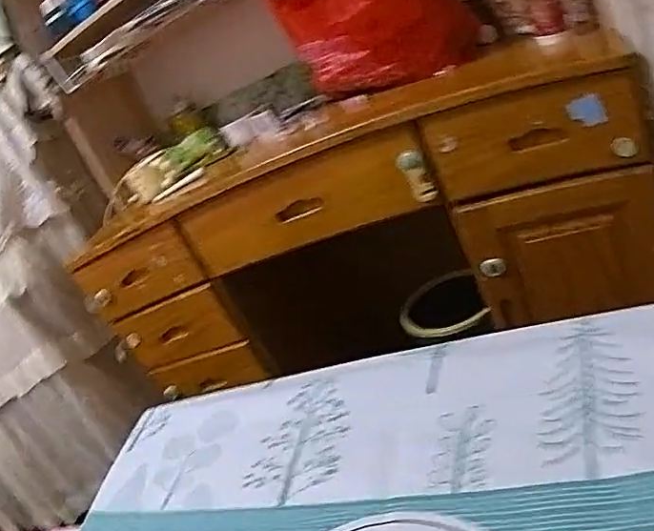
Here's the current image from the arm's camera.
Question: Distance from the point at (170, 277) to the point at (441, 144)? Report lengths in mm. Roughly is fine. Answer in JSON.
Answer: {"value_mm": 610}

Question: What's the distance to the point at (170, 277) from the camera position? Report lengths in mm. Roughly is fine. Answer in JSON.
Answer: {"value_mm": 1183}

Question: Estimate the camera's range to the point at (315, 451). Report lengths in mm. Roughly is fine. Answer in JSON.
Answer: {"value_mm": 401}

Question: Please verify whether the lens is less than 600 millimetres from the point at (298, 203). Answer in JSON.
Answer: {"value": false}

